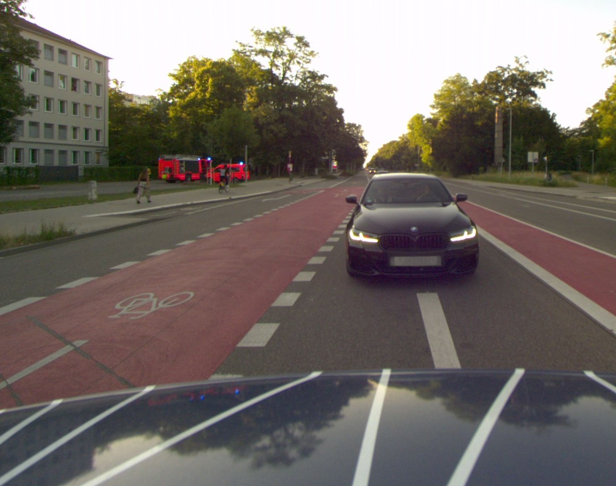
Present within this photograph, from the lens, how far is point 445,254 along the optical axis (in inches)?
190

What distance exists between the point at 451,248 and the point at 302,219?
8934 mm

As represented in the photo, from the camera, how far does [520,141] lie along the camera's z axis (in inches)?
2085

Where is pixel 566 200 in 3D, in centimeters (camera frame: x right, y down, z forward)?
(1464, -219, 1991)

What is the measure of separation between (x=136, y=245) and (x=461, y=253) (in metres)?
8.08

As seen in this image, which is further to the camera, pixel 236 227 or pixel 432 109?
pixel 432 109

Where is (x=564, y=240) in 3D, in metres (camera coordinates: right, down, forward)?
(5.96, 0.03, 8.33)

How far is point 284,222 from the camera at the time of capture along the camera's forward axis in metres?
12.9

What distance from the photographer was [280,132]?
5140 cm

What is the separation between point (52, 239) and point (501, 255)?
32.5 feet

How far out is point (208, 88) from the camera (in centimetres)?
5937

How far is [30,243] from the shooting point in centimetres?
1037

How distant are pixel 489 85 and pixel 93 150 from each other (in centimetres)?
6149

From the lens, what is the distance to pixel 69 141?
5670 cm

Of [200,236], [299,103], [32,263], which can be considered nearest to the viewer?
[32,263]

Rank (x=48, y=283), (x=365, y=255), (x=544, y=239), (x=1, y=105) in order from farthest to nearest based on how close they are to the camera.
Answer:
(x=1, y=105) > (x=544, y=239) > (x=48, y=283) > (x=365, y=255)

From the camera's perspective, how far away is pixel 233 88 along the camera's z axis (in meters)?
62.4

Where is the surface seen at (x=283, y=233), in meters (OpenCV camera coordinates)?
(-0.53, -0.27, 10.73)

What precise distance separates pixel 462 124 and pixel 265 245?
199 feet

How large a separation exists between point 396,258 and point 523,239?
17.0 feet

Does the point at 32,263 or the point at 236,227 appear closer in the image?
the point at 32,263

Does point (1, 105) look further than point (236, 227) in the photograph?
Yes

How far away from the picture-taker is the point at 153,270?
7.67m
